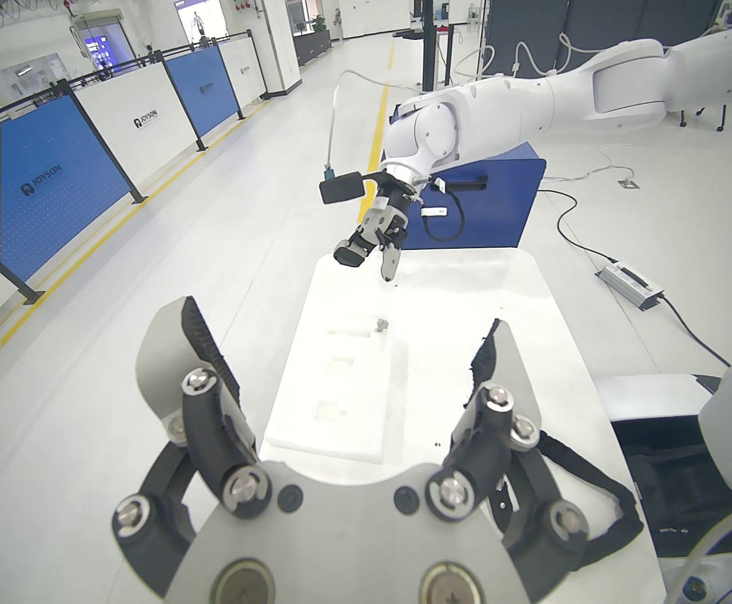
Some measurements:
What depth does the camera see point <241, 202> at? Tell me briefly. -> Approximately 2.53 m.
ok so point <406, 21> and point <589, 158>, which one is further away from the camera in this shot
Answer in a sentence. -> I think point <406, 21>.
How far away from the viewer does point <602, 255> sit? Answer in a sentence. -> It's roughly 1.51 m from the lens.
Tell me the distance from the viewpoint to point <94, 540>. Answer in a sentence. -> I'd say 0.89 m.
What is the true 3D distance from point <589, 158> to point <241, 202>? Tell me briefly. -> About 3.16 m apart.
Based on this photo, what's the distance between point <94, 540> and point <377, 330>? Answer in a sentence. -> I get 1.33 m.
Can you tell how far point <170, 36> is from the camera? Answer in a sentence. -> I'd say 4.17 m.
